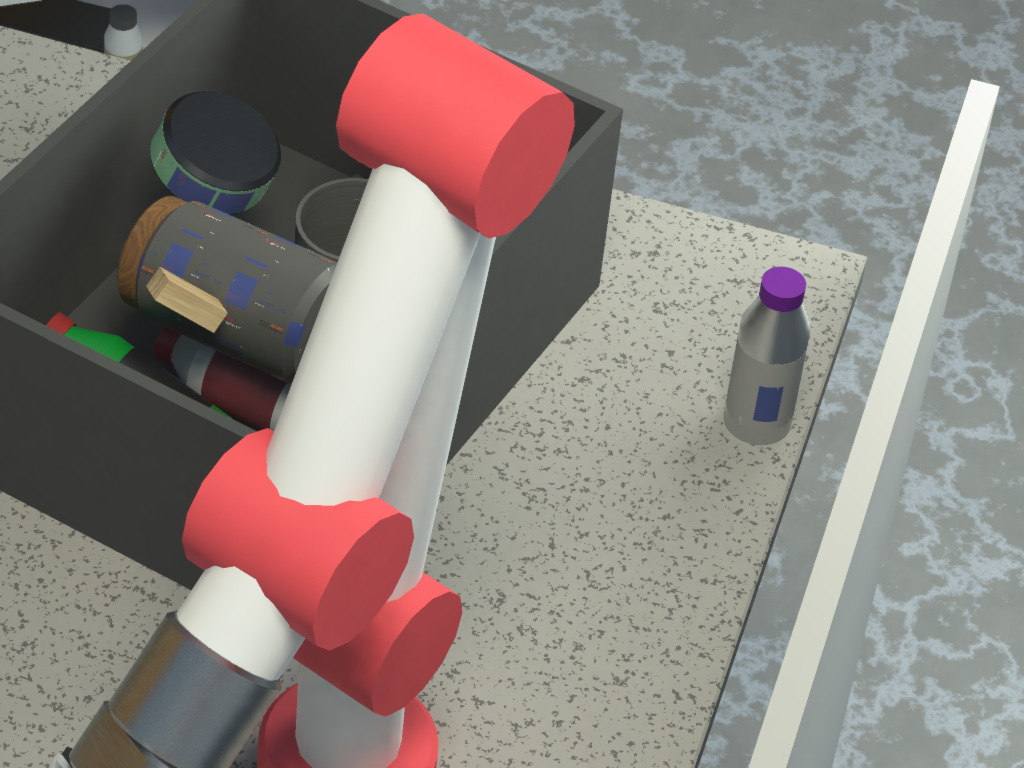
> How far back from the lens is the block near <186, 299>? [m] Tell me briefly.
Around 2.06 m.
> Say whether the point at <154, 748> sits closer to the lens than the can near <215, 151> does. Write 1 for yes and 0 for no.
1
> The point at <903, 108>: how much farther than the point at <78, 651>? [m] Answer in a sentence.
My estimate is 1.66 m.
> dist the block near <186, 299> to the can near <215, 151>? [m] Answer in a sentence.
It comes to 0.14 m.
